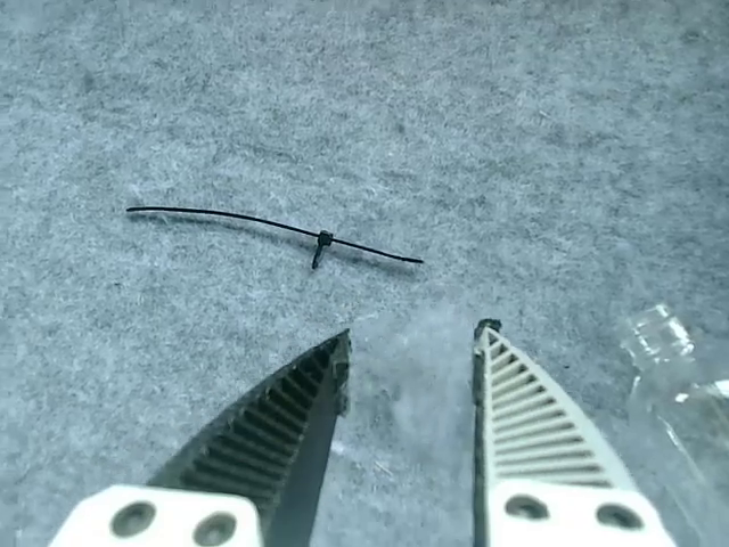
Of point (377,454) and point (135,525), point (135,525) is higher.
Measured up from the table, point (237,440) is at 7.3 cm.
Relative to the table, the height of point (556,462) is 7.6 cm.
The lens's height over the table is 17.0 cm.
